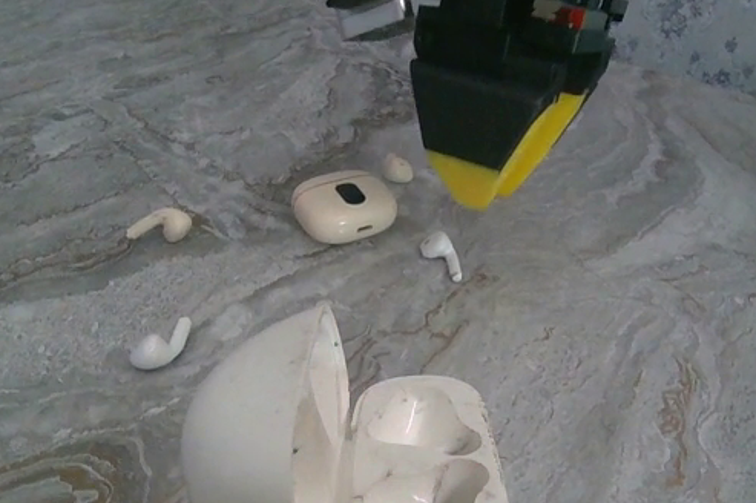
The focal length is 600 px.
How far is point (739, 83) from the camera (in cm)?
56.5
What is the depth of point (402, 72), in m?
0.484
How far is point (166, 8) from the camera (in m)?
0.527
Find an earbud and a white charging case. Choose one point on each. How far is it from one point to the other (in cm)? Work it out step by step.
Earbud: pixel (154, 355), depth ~ 24.8 cm
White charging case: pixel (289, 477), depth ~ 5.8 cm
Offset across the image ~ 9.5 cm
Depth offset = 24.8 - 5.8 = 19.0 cm
Total distance = sqrt(offset across the image**2 + depth offset**2) = sqrt(9.5**2 + 19.0**2) = 21.2 cm
